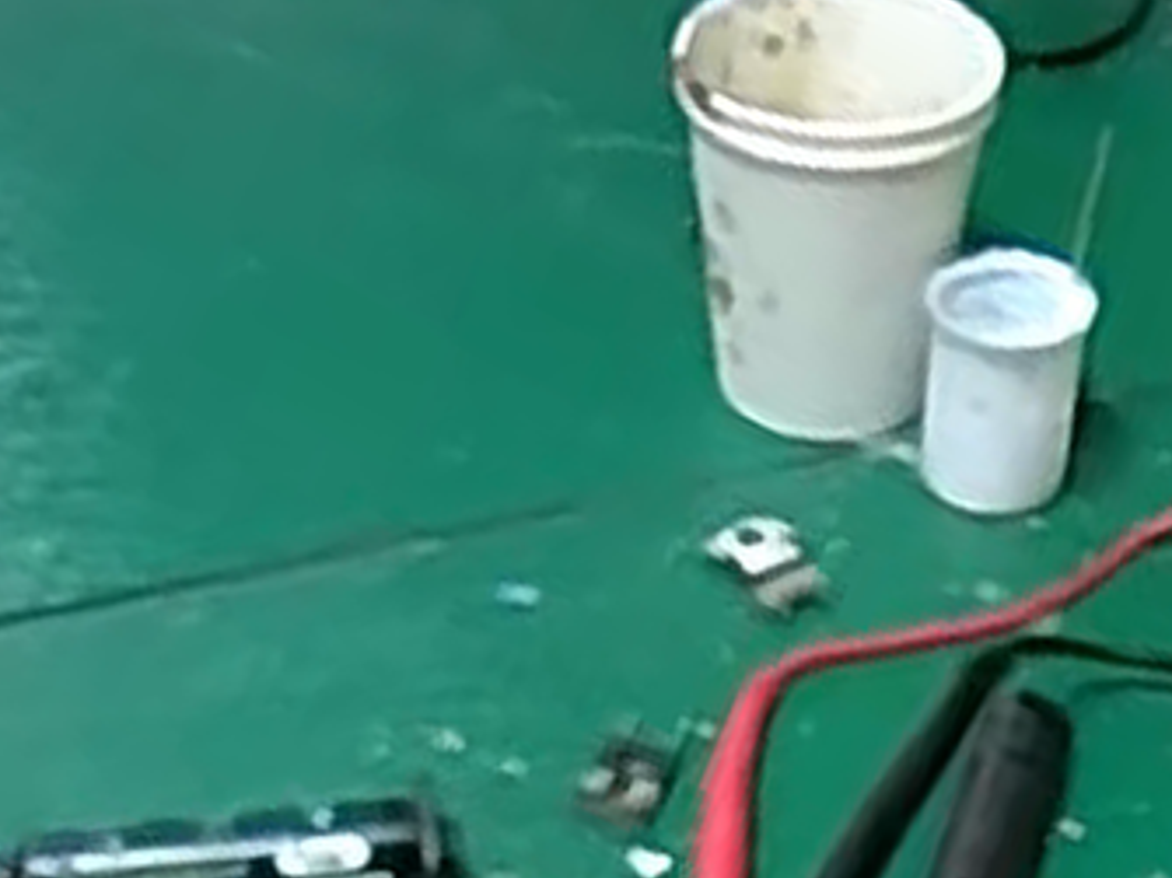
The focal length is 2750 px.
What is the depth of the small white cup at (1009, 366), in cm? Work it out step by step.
Edges: (1022, 246), (971, 517)
True size: about 6.5 cm
Size in the image = sqrt((1022 - 971)^2 + (517 - 246)^2) = 276 px
Depth = focal length * true size / size in the image = 2750 * 6.5 / 276 = 64.8 cm
